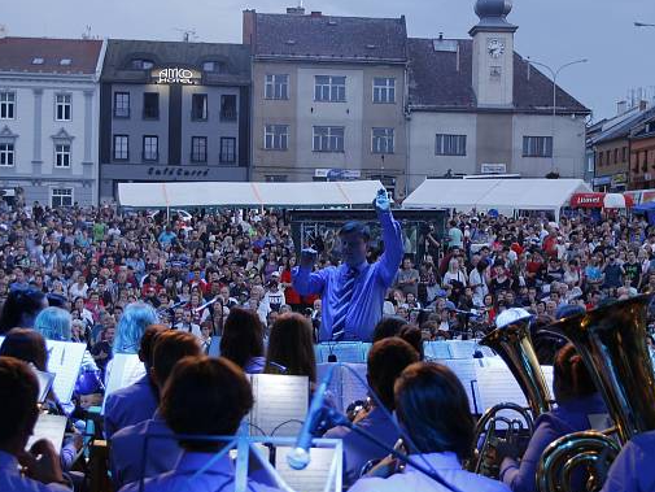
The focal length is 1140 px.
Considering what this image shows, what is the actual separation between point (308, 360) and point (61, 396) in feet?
5.46

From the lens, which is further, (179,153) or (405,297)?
(179,153)

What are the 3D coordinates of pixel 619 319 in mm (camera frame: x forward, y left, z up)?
(4027, -1035, -262)

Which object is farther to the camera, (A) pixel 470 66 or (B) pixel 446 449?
(A) pixel 470 66

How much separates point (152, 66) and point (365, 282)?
54.5 m

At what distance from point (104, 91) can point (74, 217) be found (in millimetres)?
24800

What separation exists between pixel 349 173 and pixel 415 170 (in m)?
3.61

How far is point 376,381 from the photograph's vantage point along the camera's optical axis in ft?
16.3

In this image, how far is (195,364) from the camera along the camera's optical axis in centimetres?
380

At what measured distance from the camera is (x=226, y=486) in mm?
3656

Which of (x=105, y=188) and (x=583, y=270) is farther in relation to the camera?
(x=105, y=188)

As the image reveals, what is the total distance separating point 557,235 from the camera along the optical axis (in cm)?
2764

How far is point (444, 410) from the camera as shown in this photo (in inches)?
157

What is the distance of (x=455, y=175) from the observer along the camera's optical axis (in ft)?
189

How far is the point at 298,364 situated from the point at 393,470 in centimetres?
196

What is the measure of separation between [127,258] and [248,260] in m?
2.55

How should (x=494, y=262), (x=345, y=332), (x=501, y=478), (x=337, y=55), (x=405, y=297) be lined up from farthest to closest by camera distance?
(x=337, y=55), (x=494, y=262), (x=405, y=297), (x=345, y=332), (x=501, y=478)

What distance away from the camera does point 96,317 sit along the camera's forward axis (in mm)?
16962

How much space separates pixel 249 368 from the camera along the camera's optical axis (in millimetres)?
6365

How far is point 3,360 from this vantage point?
12.0ft

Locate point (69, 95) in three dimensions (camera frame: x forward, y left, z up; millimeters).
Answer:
(59599, 13376, 7799)

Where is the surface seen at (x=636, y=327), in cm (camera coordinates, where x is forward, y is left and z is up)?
(404, -110, -29)

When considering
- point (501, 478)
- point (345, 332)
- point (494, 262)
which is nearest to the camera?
point (501, 478)
